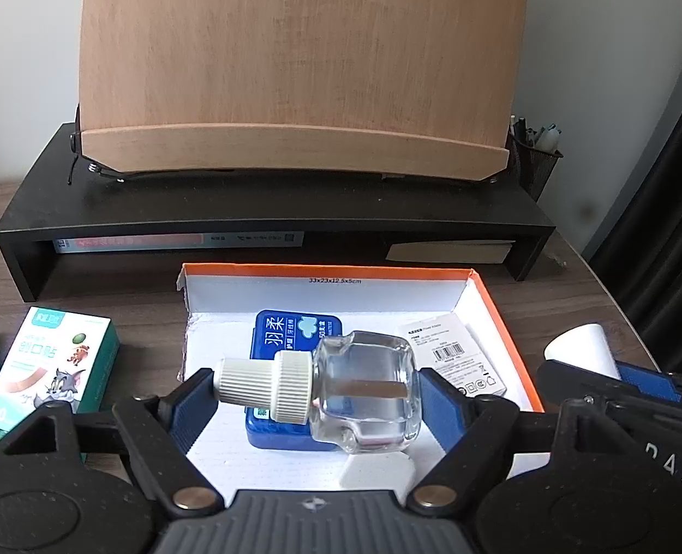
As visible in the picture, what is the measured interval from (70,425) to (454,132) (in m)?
0.363

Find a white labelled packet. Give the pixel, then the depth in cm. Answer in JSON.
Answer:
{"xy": [450, 353], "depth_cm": 28.0}

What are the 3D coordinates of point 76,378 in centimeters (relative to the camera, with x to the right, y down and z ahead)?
(-16.0, 6.2, 20.5)

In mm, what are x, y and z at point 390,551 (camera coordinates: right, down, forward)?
(8, 39, 48)

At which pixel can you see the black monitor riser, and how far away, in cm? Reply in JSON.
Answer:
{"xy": [264, 216], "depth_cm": 28.0}

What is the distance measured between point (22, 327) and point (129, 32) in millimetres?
229

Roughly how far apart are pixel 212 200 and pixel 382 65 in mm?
176

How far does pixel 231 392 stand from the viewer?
0.131m

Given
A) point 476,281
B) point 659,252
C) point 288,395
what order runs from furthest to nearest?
point 659,252 → point 476,281 → point 288,395

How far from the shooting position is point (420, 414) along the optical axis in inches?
5.18

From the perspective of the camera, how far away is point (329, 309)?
31.5cm

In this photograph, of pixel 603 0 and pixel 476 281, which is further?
pixel 603 0

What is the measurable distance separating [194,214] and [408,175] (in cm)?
18.4

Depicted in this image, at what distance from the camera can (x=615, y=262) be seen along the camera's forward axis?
70.2cm

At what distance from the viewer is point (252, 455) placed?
22.8cm

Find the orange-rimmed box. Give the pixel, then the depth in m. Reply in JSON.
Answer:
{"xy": [452, 296], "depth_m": 0.332}

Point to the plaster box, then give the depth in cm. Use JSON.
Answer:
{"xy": [52, 375], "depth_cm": 20.0}

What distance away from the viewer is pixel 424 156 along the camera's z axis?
0.339m

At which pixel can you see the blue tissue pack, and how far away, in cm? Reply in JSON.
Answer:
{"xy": [292, 337], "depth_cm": 25.7}

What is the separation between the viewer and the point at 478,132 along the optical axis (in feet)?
1.169

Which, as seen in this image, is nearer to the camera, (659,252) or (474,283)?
(474,283)

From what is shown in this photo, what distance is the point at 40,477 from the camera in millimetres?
52
